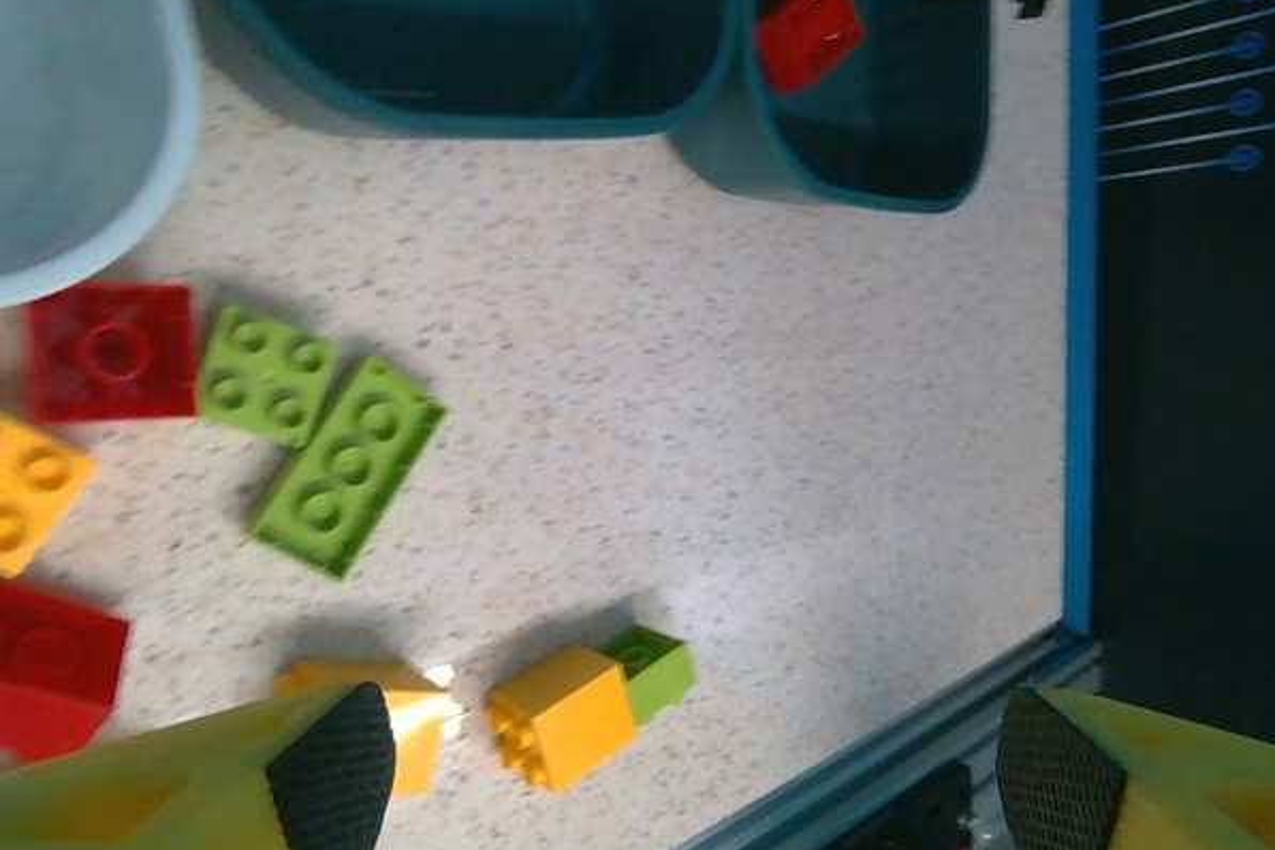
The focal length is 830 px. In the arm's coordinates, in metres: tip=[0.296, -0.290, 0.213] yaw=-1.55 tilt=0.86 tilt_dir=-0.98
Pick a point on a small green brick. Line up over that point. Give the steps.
Small green brick: pixel (325, 505)
Spot straight below the gripper: (214, 515)
Offset right in the picture: about 0.028 m
Offset up in the picture: about 0.001 m
Picture right, in the arm's axes = (cos(yaw), sin(yaw)) = (cos(-1.55), sin(-1.55)) = (0.021, -1.000)
Picture up, in the arm's axes = (-sin(yaw), cos(yaw)) = (1.000, 0.021)
Move = offset right * picture right + offset up * picture up = 0.028 * (0.021, -1.000) + 0.001 * (1.000, 0.021) = (0.002, -0.028) m
New position = tip + move = (0.296, -0.290) + (0.002, -0.028) = (0.298, -0.318) m
Distance to move = sqrt(0.002^2 + (-0.028)^2) = 0.028 m
Lined up to begin with (within 0.02 m)? 0.028 >= 0.02, so no
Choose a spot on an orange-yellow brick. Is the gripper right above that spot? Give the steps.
Orange-yellow brick: pixel (562, 718)
Spot straight below the gripper: (214, 515)
Offset right in the picture: about 0.098 m
Offset up in the picture: about -0.077 m
Picture right, in the arm's axes = (cos(yaw), sin(yaw)) = (cos(-1.55), sin(-1.55)) = (0.021, -1.000)
Picture up, in the arm's axes = (-sin(yaw), cos(yaw)) = (1.000, 0.021)
Move = offset right * picture right + offset up * picture up = 0.098 * (0.021, -1.000) + (-0.077) * (1.000, 0.021) = (-0.075, -0.100) m
New position = tip + move = (0.296, -0.290) + (-0.075, -0.100) = (0.221, -0.390) m
Distance to move = sqrt((-0.075)^2 + (-0.100)^2) = 0.125 m
Lined up (within 0.02 m)? 0.125 >= 0.02, so no
